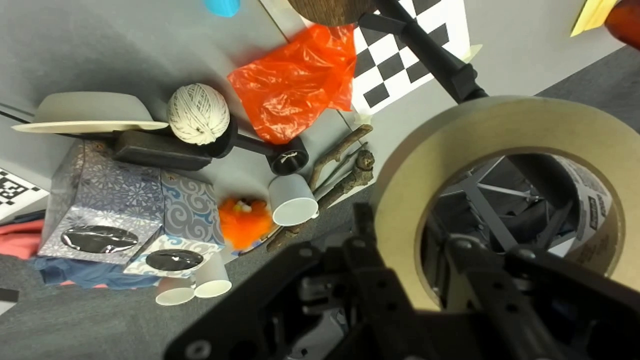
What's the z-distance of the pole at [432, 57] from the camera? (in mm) Approx. 302 mm.
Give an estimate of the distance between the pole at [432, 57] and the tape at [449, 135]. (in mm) Approx. 187 mm.
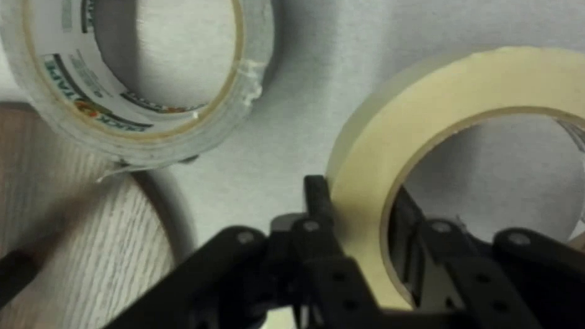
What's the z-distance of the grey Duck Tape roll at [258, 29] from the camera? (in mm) Approx. 153 mm.
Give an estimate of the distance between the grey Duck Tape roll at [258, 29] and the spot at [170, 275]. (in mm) Approx. 88 mm.
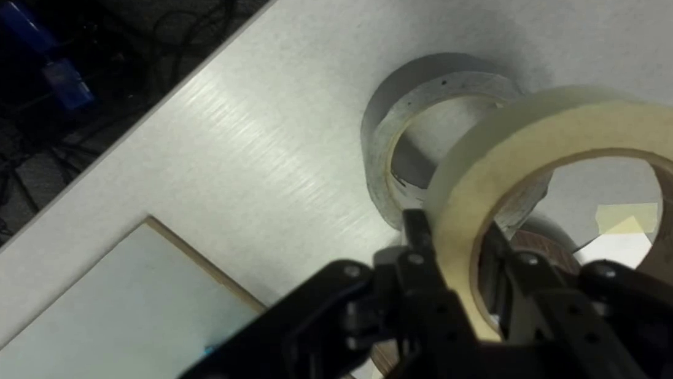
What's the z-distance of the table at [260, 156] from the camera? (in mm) Approx. 290 mm.
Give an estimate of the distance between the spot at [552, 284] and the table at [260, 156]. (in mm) Approx. 212 mm.
